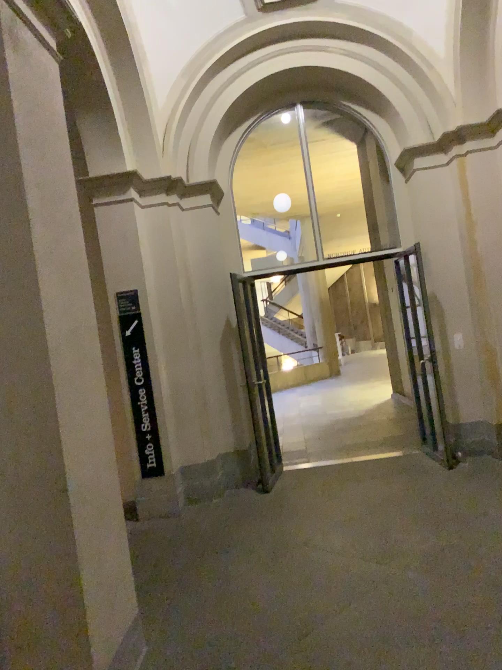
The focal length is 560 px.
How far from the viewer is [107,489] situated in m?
2.30

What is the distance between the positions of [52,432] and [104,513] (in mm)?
472

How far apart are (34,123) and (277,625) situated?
261 cm

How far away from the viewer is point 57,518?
79.0 inches

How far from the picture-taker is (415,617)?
2721 mm

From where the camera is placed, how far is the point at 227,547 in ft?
13.1

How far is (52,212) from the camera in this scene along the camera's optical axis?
2250 mm

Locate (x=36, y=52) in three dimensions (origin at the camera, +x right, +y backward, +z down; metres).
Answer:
(-0.90, -2.34, -1.16)

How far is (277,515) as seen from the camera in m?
4.55

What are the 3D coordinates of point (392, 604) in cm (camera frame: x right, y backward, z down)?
(74, -287, 143)

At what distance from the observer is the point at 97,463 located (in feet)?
7.55

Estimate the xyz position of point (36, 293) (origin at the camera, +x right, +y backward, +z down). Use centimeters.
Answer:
(-78, -203, -13)

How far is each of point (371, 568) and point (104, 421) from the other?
1909mm

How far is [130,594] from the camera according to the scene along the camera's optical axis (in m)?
2.46

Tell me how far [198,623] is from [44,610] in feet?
3.93

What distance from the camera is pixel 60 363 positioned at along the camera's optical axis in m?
2.07
